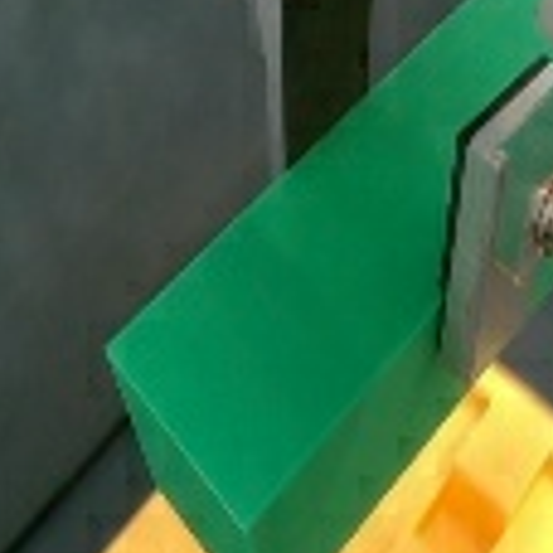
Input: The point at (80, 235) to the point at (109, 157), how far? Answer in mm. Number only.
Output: 37
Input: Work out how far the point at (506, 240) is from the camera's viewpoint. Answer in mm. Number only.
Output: 119
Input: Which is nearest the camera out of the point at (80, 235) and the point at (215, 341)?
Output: point at (215, 341)
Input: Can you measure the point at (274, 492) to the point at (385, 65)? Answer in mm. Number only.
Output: 432
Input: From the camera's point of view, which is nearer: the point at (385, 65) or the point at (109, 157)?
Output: point at (109, 157)
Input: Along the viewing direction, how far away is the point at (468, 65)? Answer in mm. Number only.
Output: 175
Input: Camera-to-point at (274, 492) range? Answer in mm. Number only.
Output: 127
